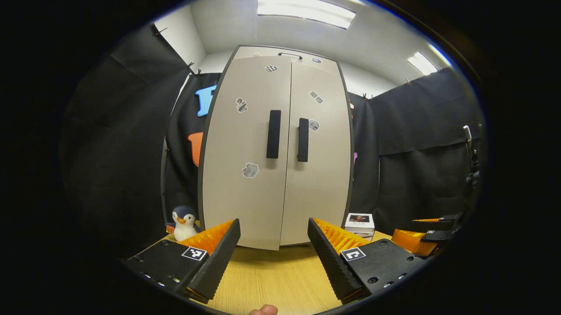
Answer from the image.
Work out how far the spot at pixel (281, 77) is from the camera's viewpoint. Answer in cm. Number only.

39.7

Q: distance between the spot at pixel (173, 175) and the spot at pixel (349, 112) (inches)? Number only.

48.0

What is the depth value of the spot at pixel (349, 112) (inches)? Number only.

18.3

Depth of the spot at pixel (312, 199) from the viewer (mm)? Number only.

402

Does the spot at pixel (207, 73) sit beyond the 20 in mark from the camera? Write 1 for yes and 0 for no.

1

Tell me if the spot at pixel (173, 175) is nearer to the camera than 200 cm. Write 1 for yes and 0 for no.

1

